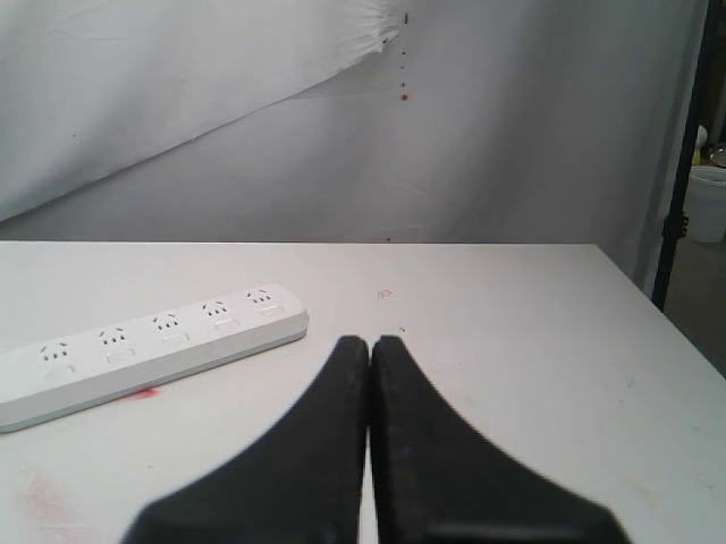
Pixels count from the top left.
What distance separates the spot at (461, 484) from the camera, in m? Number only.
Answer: 0.063
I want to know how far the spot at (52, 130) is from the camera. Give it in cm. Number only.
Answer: 79.6
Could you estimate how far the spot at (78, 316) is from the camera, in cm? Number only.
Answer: 52.5
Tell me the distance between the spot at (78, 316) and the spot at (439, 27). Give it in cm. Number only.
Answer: 60.4
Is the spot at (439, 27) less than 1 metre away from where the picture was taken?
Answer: Yes
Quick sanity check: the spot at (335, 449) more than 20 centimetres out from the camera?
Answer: No
